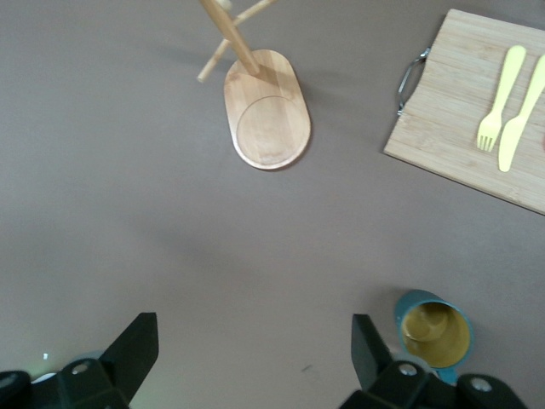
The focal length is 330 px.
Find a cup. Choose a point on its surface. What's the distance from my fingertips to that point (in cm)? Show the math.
Where the fingertips would meet: pixel (254, 333), depth ≈ 16.4 cm
Cup: pixel (434, 328), depth ≈ 46.2 cm
Forward = object depth - fingertip depth = 46.2 - 16.4 = 29.8 cm
Right of the fingertips ≈ 23.5 cm
Down from the fingertips ≈ 10.8 cm
Distance = sqrt(forward^2 + right^2 + down^2) = sqrt(29.8^2 + 23.5^2 + 10.8^2) = 39.5 cm
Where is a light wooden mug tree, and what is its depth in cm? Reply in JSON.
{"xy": [267, 114], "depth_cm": 56.6}
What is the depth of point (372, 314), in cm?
50.1
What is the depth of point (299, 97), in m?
0.553
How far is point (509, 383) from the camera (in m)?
0.448
